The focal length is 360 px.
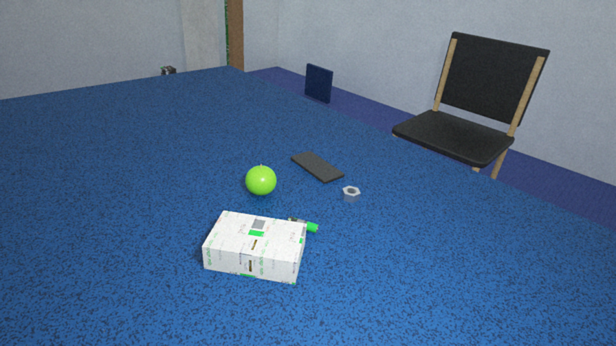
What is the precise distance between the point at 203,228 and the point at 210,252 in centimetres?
12.5

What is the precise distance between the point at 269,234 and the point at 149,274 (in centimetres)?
21.7

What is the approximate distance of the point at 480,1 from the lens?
247.6 cm

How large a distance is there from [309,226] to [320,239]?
0.035m

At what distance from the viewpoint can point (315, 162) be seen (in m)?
0.990

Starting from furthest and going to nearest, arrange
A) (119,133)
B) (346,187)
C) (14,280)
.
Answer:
(119,133) > (346,187) > (14,280)

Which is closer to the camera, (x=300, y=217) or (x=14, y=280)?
(x=14, y=280)

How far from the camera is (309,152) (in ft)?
3.407

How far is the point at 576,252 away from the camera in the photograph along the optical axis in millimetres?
763

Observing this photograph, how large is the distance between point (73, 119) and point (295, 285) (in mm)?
935

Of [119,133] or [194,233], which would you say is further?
[119,133]

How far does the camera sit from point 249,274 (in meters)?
0.636

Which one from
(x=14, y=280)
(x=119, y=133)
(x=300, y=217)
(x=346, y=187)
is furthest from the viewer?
(x=119, y=133)

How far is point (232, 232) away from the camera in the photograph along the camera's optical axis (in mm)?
654

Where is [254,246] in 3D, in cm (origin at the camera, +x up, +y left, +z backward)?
(-12.8, 9.2, -62.7)

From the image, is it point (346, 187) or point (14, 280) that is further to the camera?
point (346, 187)

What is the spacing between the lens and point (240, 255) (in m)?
0.614

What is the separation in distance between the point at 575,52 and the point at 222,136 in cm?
228.8

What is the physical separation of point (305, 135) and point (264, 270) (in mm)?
602

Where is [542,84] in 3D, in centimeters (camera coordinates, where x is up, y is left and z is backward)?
(58.3, -154.8, -238.9)

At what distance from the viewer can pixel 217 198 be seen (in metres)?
0.828

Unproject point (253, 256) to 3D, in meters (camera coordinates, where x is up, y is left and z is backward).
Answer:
(-0.141, 0.092, -0.611)

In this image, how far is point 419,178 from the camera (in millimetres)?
973
